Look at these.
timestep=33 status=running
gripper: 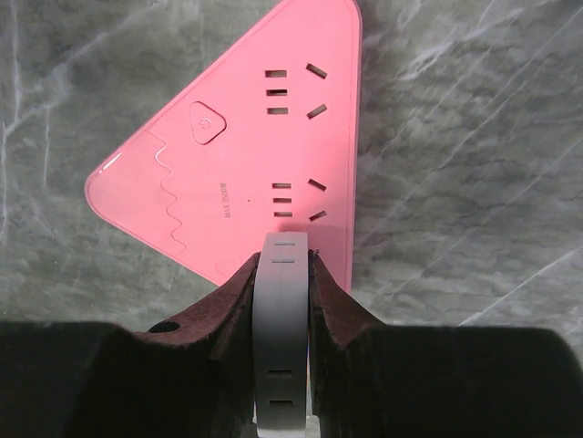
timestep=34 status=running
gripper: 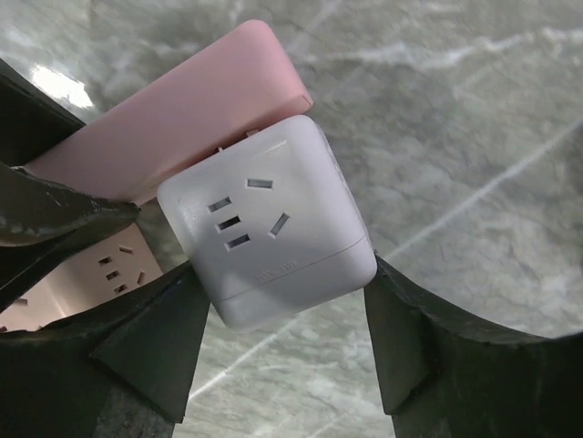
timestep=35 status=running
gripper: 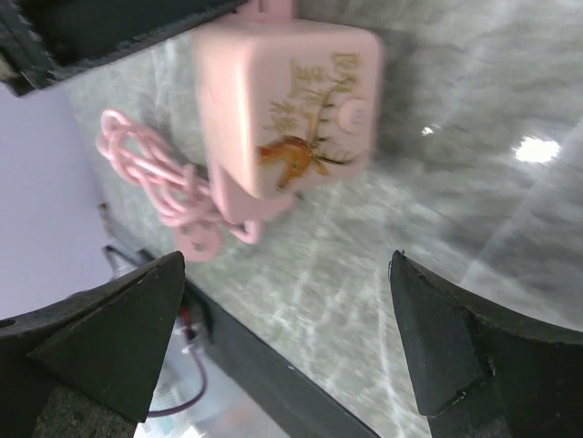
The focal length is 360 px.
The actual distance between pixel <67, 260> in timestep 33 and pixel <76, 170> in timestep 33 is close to 8.7 centimeters.
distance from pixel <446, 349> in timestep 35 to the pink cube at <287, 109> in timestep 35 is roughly 8.6 centimeters
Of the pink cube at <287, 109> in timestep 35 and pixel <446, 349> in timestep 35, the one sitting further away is the pink cube at <287, 109> in timestep 35.
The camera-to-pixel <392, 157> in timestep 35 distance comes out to 16.2 centimeters.
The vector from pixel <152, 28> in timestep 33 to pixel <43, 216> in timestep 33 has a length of 16.5 centimeters.
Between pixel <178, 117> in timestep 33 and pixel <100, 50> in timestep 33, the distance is 8.0 centimeters.
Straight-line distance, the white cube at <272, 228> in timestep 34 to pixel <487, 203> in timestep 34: 11.3 centimeters.
